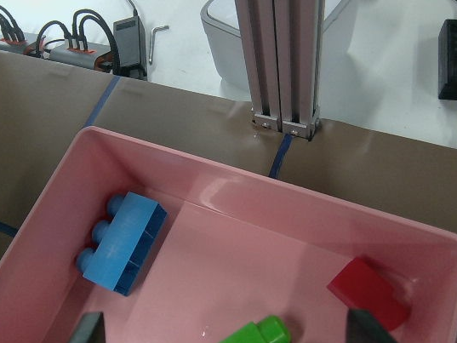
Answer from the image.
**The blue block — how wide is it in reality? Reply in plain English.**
Somewhere near 60 millimetres.

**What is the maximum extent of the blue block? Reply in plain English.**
My estimate is 93 millimetres.

